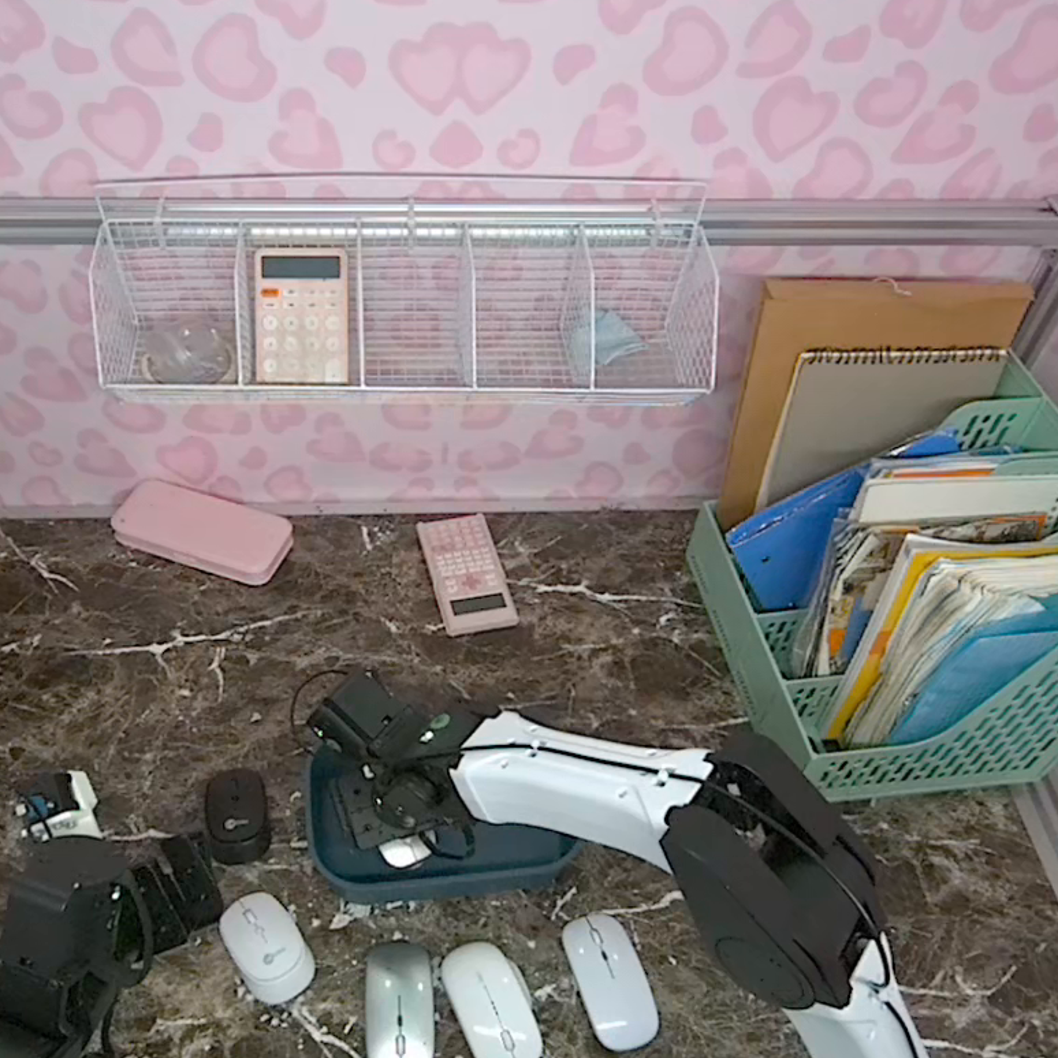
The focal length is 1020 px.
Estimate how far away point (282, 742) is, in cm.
102.9
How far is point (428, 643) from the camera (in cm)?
110.8
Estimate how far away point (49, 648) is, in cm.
111.0
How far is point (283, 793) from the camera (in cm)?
99.2
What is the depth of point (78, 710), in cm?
105.9
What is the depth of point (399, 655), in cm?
109.6
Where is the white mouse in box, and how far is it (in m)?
(610, 976), 0.852 m
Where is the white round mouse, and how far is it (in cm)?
(261, 938), 87.1 cm
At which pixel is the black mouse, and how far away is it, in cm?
(237, 801), 95.7 cm
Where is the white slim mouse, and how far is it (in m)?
(498, 1012), 0.830 m
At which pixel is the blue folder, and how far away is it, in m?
(774, 555), 1.021 m
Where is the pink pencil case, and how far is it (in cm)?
(175, 522), 120.0 cm
